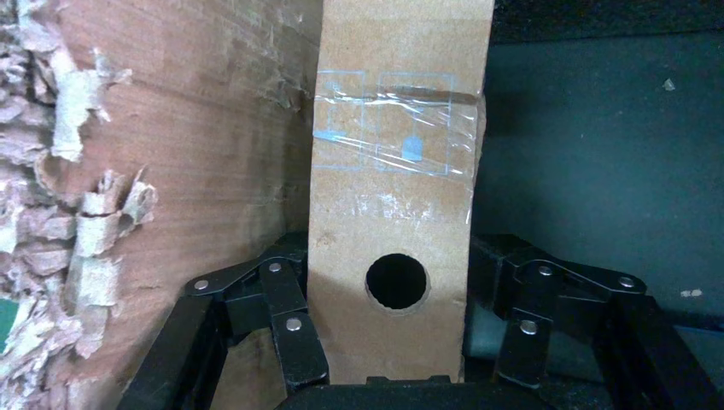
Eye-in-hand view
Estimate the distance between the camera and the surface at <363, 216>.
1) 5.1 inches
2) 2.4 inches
1
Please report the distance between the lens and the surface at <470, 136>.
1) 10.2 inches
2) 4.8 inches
2
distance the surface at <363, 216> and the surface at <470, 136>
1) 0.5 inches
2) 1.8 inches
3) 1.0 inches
2
